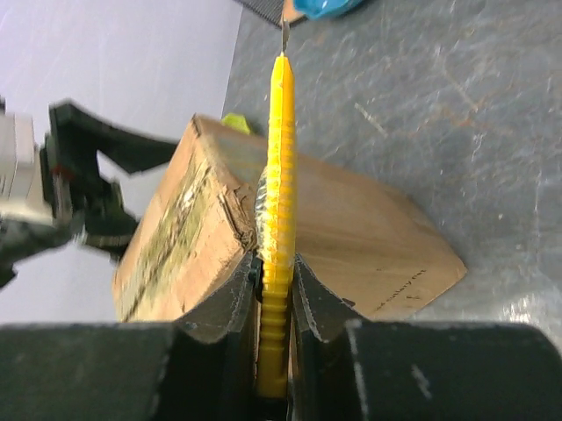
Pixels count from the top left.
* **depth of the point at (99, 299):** 64.4 cm.
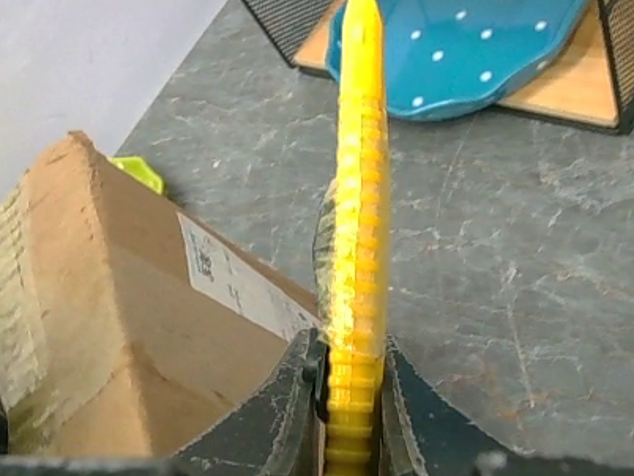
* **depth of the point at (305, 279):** 42.8 cm.
